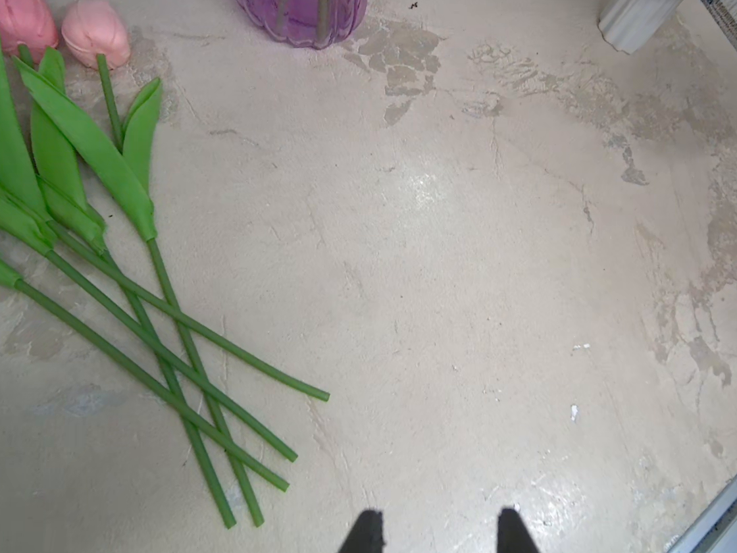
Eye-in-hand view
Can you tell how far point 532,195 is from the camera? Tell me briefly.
The depth is 14.5 inches.
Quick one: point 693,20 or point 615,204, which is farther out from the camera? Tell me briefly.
It would be point 693,20.
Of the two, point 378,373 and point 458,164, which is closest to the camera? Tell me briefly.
Closer: point 378,373
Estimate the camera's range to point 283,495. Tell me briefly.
Maybe 10.1 inches.
